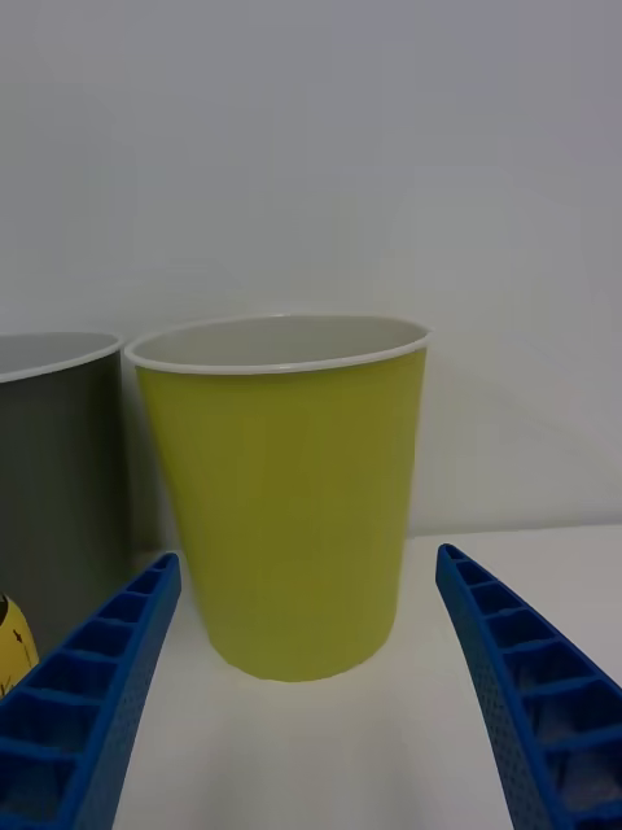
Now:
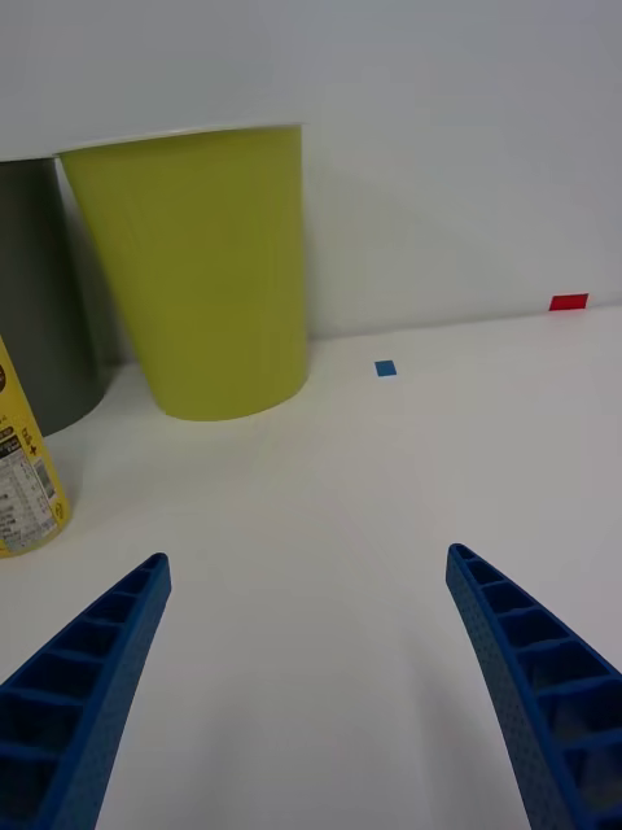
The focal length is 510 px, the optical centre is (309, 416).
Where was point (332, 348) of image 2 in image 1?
[414, 553]
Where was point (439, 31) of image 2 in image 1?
[568, 226]
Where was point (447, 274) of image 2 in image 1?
[551, 472]
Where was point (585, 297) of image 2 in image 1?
out of view
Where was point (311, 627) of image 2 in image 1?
out of view
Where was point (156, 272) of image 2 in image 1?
[239, 514]
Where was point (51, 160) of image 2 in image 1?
[117, 352]
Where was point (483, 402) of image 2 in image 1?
out of view
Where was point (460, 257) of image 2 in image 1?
[568, 455]
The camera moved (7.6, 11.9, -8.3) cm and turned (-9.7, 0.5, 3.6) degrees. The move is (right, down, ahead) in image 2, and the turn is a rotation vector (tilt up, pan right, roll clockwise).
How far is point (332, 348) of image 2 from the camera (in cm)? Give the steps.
In image 1: (414, 553)
Lens distortion: small
With the camera's turn undone = (414, 553) rotated by (9.7, -0.5, -3.6) degrees = (412, 457)
Disparity in y = 457 − 348 = 109 px
Pixels from centre = 457 − 416 = 41 px
Depth = (focal length × move down − pixels from centre × move ahead) / disparity = (510 × 11.9 − 41 × (-8.3)) / 109 = (6069 − (-340.3)) / 109 = 6409.3 / 109 = 58.8 cm
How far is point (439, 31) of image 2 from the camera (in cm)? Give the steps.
In image 1: (568, 226)
Lens distortion: small
With the camera's turn undone = (568, 226) rotated by (9.7, -0.5, -3.6) degrees = (568, 103)
Disparity in x = 568 − 439 = 129 px
Pixels from centre = 568 − 309 = 259 px
Depth = (focal length × move right − pixels from centre × move ahead) / disparity = (510 × 7.6 − 259 × (-8.3)) / 129 = (3876 − (-2149.7)) / 129 = 6025.7 / 129 = 46.7 cm
